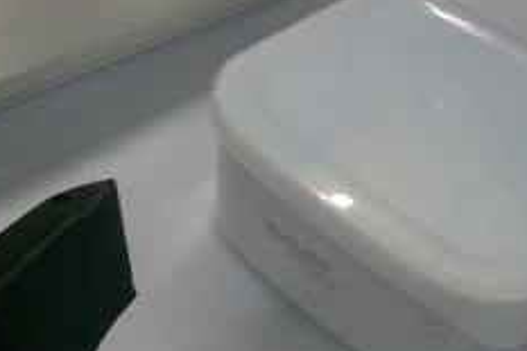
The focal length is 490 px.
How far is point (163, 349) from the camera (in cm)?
15.7
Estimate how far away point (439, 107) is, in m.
0.153
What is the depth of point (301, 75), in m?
0.149
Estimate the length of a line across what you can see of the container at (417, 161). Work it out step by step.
Physical size ≈ 12.2 cm
Opposite edges: (313, 318), (478, 19)
Apparent size = √((478 − 313)² + (318 − 19)²) = 342 px
